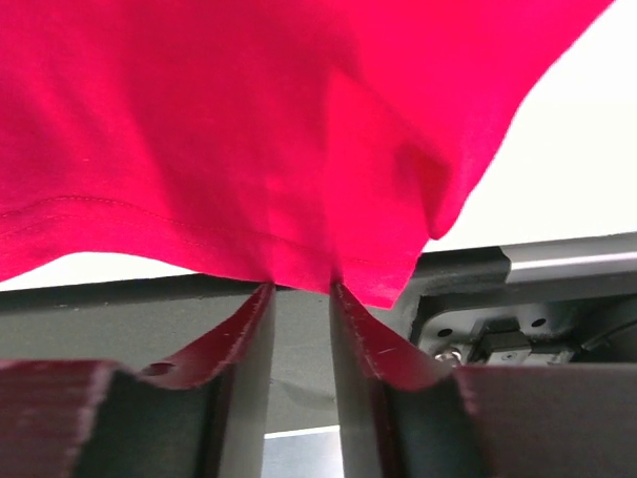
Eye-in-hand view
Operator: how far ahead of the gripper tips is the large crimson-red cloth t-shirt seen at (x=290, y=138) along its axis
Robot: approximately 0.7 cm
Operator: Can you confirm the jaws are lined up with the large crimson-red cloth t-shirt seen at (x=290, y=138) to within 4 cm?
Robot: no
